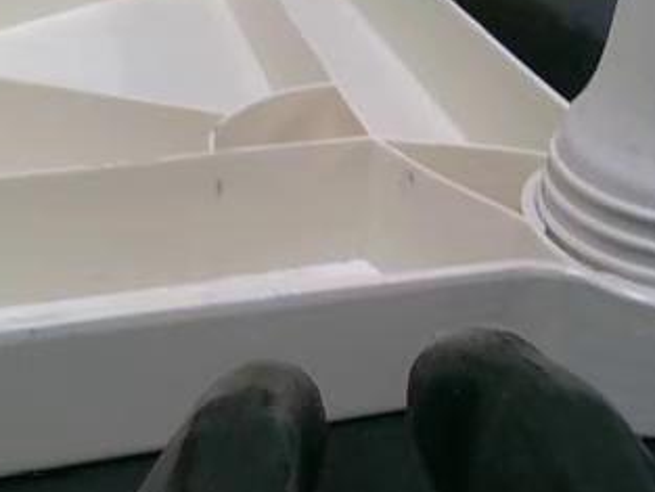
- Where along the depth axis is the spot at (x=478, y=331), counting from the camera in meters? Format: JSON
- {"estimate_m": 0.100}
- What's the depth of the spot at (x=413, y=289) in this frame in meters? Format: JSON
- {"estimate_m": 0.137}
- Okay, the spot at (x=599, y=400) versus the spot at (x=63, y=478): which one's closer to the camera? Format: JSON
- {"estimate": "spot at (x=599, y=400)"}
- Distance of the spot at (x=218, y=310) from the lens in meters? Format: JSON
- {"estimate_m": 0.130}
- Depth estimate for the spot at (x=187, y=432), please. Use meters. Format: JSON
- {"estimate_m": 0.074}
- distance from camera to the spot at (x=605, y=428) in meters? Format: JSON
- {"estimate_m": 0.073}
